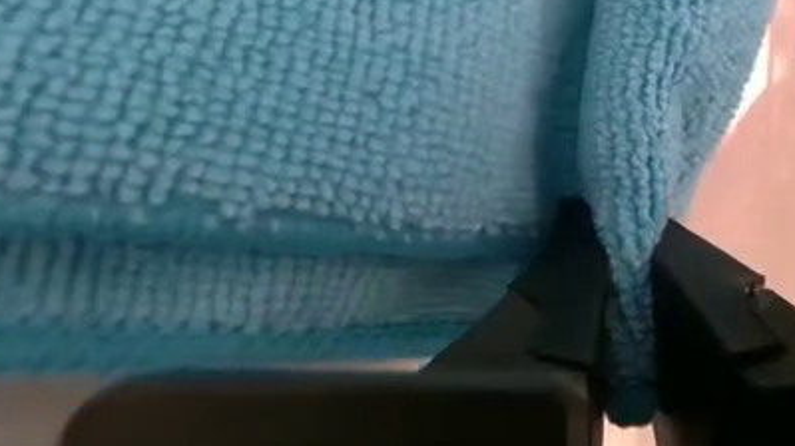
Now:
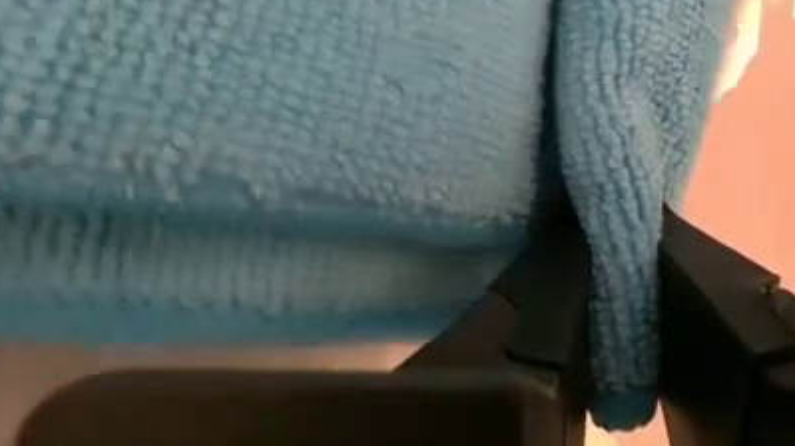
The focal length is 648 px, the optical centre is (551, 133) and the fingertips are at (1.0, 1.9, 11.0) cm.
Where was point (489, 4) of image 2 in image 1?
[469, 13]
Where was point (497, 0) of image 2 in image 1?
[477, 9]
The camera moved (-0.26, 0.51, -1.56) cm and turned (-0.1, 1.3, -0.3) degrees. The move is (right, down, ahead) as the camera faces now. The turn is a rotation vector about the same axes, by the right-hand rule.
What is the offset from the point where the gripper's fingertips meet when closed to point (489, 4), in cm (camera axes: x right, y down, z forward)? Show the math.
In image 1: (469, 13)
Lens distortion: small
Without the rotation = (469, 13) rotated by (0.1, -1.3, 0.3) degrees = (455, 11)
Parallax in x = 455 - 489 = -34 px
Pixels from centre = 455 - 551 = -96 px
Depth = (focal length × move right - pixels from centre × move ahead) / parallax = (648 × (-0.26) - (-96) × (-1.56)) / (-34) = (-168.48 - 149.76) / (-34) = -318.24 / (-34) = 9.4 cm
Right of the camera = (x - centre x) × depth / focal length = (489 - 551) × 9.4 / 648 = -0.9 cm
Down from the camera = (y - centre y) × depth / focal length = (4 - 133) × 9.4 / 648 = -1.9 cm
Offset = (right, down, depth) - fingertips = (-0.9, -1.9, 9.4) - (1.0, 1.9, 11.0) = (-1.9, -3.8, -1.6) cm
Would closing now pinch that exact spot? no
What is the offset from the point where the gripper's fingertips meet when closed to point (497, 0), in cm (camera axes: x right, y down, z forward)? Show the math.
In image 1: (477, 9)
Lens distortion: small
Without the rotation = (477, 9) rotated by (0.1, -1.3, 0.3) degrees = (463, 7)
Parallax in x = 463 - 497 = -34 px
Pixels from centre = 463 - 551 = -88 px
Depth = (focal length × move right - pixels from centre × move ahead) / parallax = (648 × (-0.26) - (-88) × (-1.56)) / (-34) = (-168.48 - 137.28) / (-34) = -305.76 / (-34) = 9.0 cm
Right of the camera = (x - centre x) × depth / focal length = (497 - 551) × 9.0 / 648 = -0.8 cm
Down from the camera = (y - centre y) × depth / focal length = (0 - 133) × 9.0 / 648 = -1.8 cm
Offset = (right, down, depth) - fingertips = (-0.8, -1.8, 9.0) - (1.0, 1.9, 11.0) = (-1.8, -3.7, -2.0) cm
Would closing now pinch that exact spot? no
